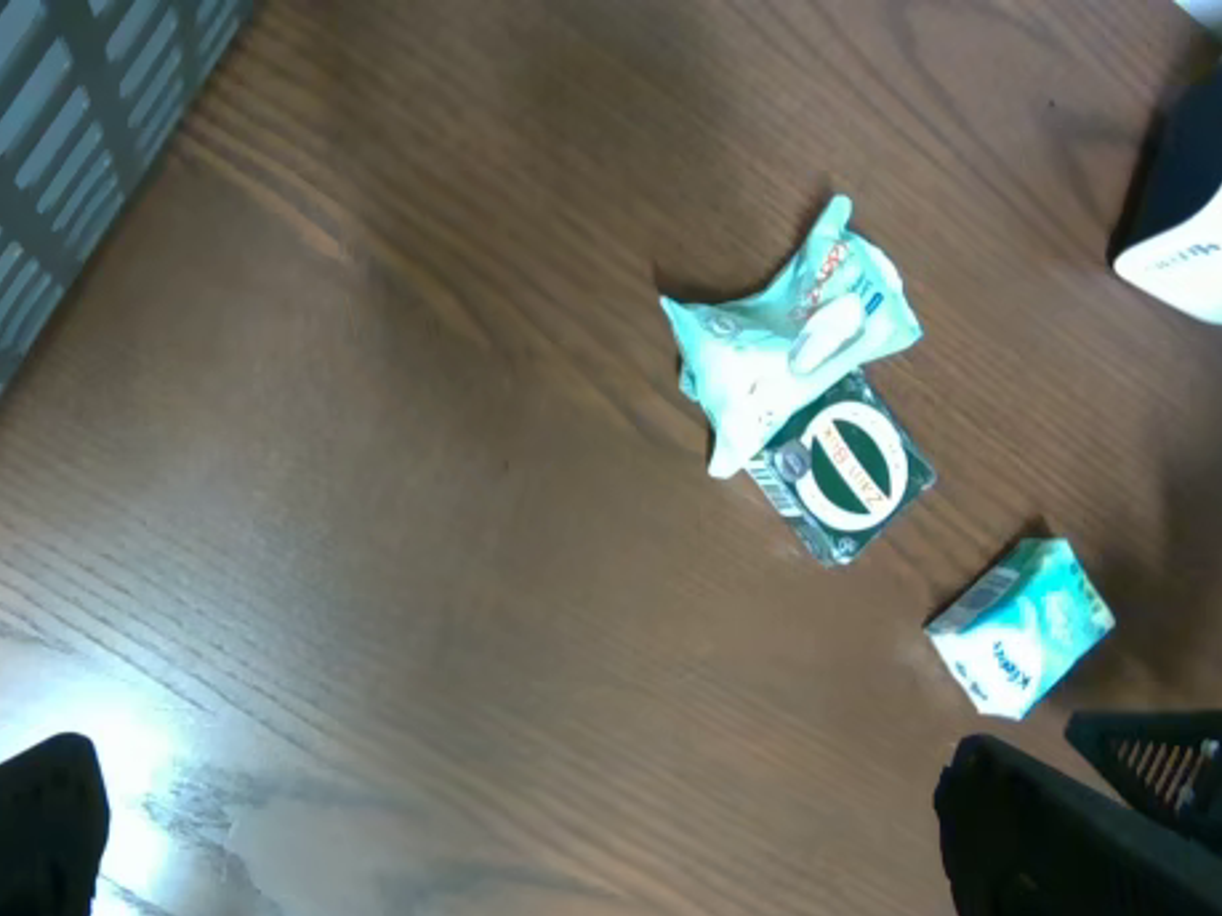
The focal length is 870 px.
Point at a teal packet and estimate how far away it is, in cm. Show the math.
Pixel: (1026, 621)
Endpoints: (961, 683), (1084, 572)
Span in pixels = sqrt((1084 - 961)^2 + (683 - 572)^2) = 166 px
True span ≈ 7.7 cm
Distance from the camera = focal length * true span / span in pixels = 870 * 7.7 / 166 = 40.4 cm
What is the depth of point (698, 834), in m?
0.385
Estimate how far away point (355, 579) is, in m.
0.349
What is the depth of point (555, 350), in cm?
36.9
